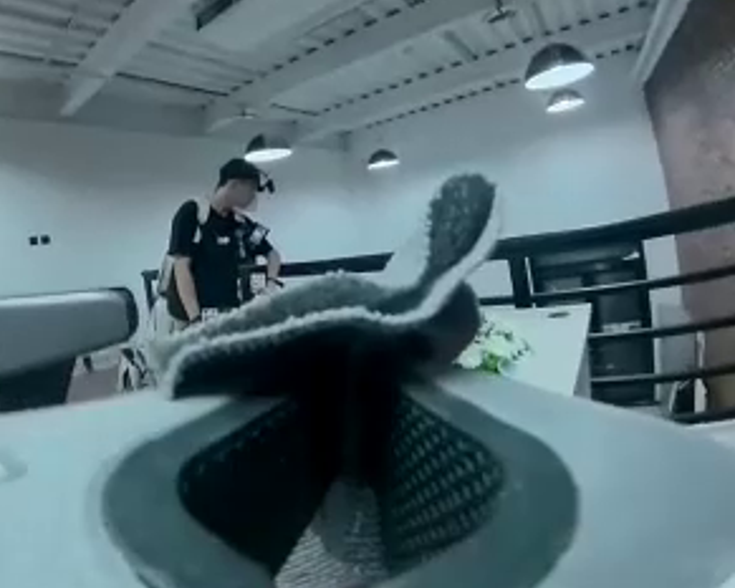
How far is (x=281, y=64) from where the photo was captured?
11.736 ft

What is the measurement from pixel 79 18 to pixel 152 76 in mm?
1350

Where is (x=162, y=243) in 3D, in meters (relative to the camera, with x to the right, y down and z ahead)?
(-2.437, -0.488, 4.239)

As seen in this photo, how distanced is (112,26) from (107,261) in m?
2.504

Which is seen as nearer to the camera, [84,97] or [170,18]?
[170,18]

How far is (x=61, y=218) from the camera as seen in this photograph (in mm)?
3286

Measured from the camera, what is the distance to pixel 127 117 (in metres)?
3.659

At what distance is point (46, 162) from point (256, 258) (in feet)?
10.105

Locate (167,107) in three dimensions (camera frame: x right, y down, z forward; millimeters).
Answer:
(-2572, -2216, 4046)

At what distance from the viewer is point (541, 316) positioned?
3.837ft

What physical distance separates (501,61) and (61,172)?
17.928 feet

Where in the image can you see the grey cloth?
(316, 324)

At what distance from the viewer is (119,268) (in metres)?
3.855

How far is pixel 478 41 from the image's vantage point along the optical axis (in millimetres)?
3761

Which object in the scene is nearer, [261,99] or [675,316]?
[261,99]

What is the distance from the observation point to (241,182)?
173.1cm

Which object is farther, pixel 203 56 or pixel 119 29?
pixel 203 56

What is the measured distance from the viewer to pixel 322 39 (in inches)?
124.05
